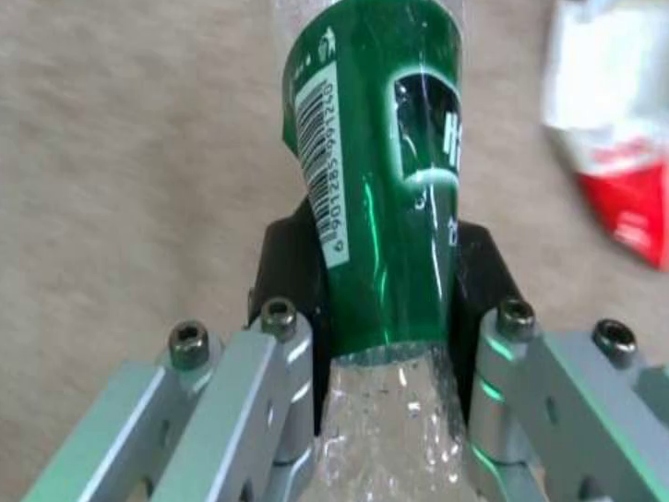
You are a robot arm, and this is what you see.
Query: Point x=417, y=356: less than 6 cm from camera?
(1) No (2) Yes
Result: (1) No
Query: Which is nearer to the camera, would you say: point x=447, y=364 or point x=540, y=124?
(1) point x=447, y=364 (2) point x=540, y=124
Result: (1) point x=447, y=364
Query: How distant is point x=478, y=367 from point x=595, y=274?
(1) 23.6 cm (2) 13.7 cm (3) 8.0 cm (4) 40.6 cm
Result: (1) 23.6 cm
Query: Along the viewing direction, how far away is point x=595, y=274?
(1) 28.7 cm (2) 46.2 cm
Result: (1) 28.7 cm
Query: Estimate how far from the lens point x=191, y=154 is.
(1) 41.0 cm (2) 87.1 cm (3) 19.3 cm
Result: (3) 19.3 cm
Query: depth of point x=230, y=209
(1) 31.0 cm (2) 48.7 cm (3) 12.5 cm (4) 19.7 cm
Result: (4) 19.7 cm
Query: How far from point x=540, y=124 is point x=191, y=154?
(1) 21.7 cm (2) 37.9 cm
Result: (1) 21.7 cm
